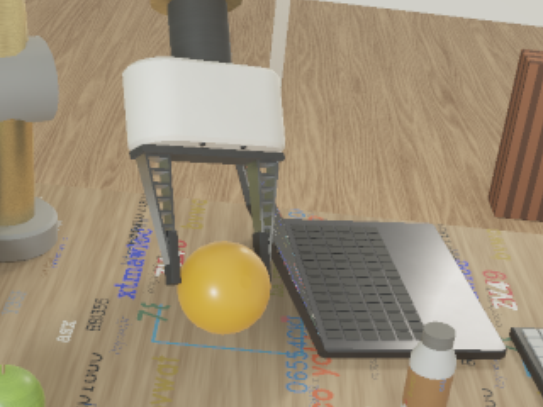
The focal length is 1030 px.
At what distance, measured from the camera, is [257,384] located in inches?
39.22

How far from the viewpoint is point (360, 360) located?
1.052m

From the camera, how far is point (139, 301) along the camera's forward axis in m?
1.117

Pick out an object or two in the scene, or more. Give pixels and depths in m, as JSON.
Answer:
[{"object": "laptop", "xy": [375, 287], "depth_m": 1.171}]

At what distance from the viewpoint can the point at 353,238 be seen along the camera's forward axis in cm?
128.0
